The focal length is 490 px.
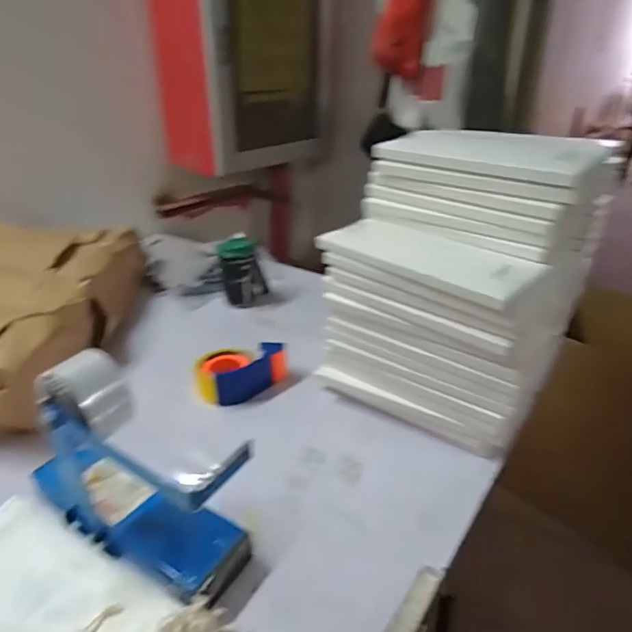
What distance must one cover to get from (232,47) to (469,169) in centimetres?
88.6

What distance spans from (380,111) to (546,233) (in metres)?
1.24

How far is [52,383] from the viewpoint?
1.488 feet

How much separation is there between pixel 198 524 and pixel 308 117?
4.562 ft

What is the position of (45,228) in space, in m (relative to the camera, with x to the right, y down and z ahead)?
(-0.656, -0.212, 1.190)

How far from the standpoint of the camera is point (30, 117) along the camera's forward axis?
1.11 meters

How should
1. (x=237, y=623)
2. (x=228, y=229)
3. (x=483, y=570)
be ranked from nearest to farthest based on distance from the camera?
(x=237, y=623)
(x=483, y=570)
(x=228, y=229)

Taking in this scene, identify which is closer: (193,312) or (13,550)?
(13,550)

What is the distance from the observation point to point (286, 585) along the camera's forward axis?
52.2 centimetres

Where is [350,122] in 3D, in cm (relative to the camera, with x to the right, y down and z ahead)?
(12.2, -68.2, 173.0)

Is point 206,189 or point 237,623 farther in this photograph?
point 206,189

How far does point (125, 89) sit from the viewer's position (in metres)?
1.34

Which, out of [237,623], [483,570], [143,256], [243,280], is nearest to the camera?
[237,623]

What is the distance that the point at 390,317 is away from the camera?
69.6 centimetres

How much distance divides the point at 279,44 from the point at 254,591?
1346 mm

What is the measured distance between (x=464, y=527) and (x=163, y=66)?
1.42 metres

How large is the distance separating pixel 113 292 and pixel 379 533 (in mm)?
680

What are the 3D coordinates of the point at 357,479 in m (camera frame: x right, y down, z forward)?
(0.054, 0.215, 0.643)

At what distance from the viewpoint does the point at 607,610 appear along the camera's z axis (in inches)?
43.79

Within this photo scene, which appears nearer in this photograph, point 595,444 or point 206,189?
point 595,444

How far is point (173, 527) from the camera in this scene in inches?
20.87

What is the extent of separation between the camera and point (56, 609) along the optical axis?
479 millimetres

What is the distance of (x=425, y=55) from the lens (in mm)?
1466
